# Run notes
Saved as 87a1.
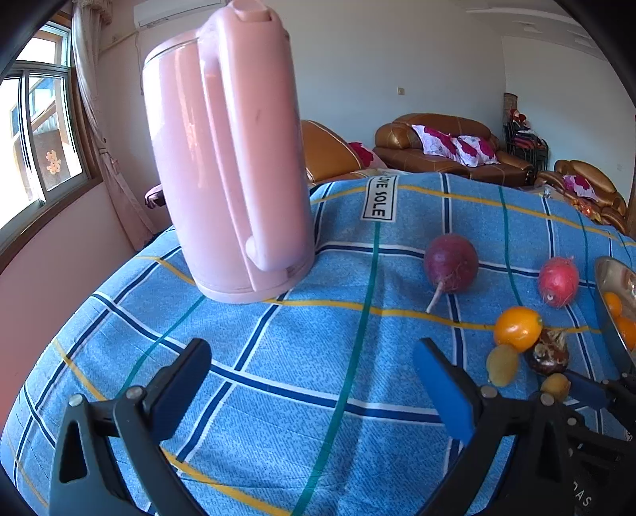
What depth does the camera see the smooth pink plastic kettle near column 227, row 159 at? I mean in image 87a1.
around 13.4 centimeters
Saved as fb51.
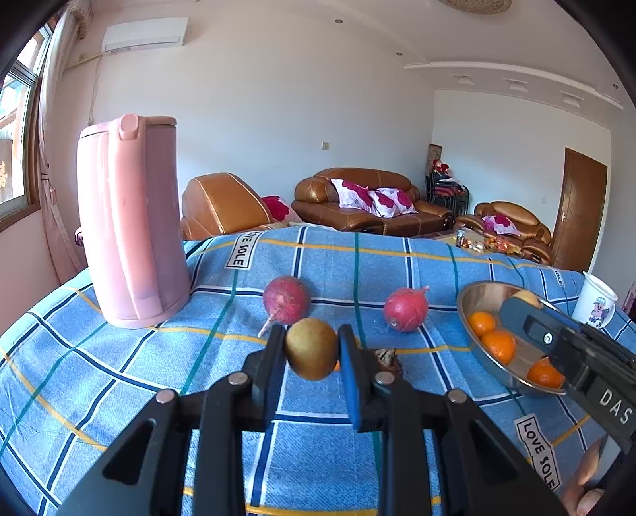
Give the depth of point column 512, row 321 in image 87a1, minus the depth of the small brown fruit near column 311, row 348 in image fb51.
2.4 centimeters
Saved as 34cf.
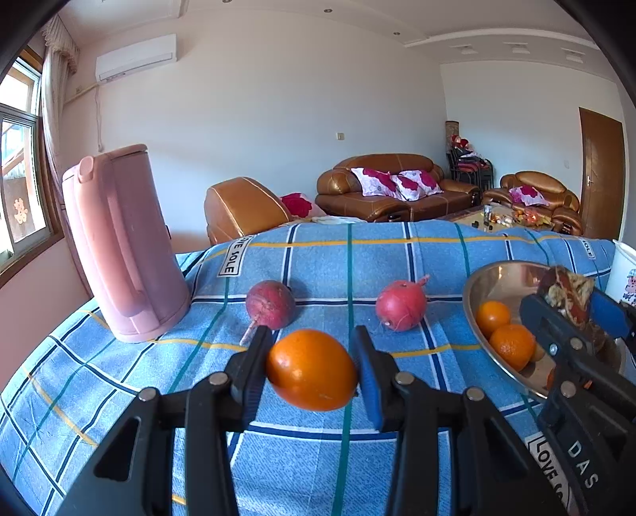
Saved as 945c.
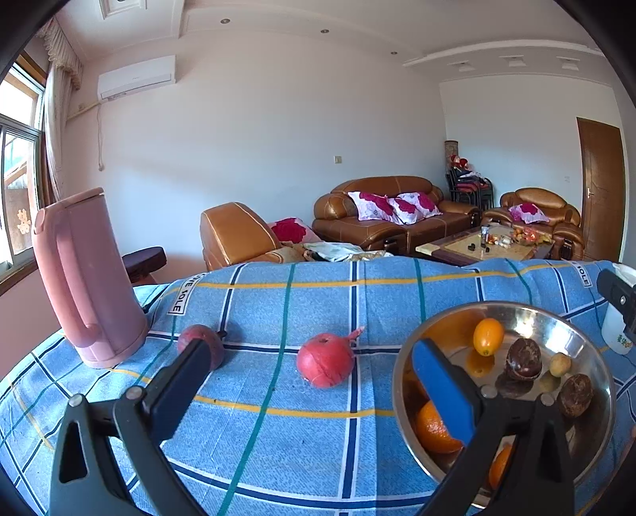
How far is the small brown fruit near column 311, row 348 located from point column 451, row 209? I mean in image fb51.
around 407.3 centimeters
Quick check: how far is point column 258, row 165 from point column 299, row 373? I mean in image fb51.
around 250.7 centimeters
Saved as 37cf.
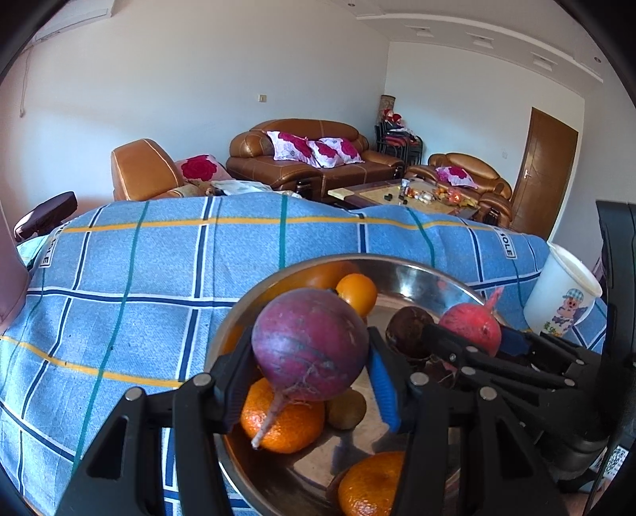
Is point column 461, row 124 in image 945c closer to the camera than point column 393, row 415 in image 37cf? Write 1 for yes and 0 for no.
0
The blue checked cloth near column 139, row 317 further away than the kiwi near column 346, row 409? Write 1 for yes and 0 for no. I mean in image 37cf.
1
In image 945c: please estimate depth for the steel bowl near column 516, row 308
around 20.2 centimeters
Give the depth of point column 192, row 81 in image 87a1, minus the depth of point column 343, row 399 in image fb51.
-7.8 centimeters
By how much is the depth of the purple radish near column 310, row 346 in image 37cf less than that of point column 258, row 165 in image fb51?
219.6 centimeters
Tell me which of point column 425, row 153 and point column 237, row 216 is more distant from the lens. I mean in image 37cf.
point column 425, row 153
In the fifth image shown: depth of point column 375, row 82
around 311.2 centimeters
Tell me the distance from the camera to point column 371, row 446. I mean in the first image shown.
around 10.8 centimeters
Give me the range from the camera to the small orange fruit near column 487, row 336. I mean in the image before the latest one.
around 18.9 centimeters
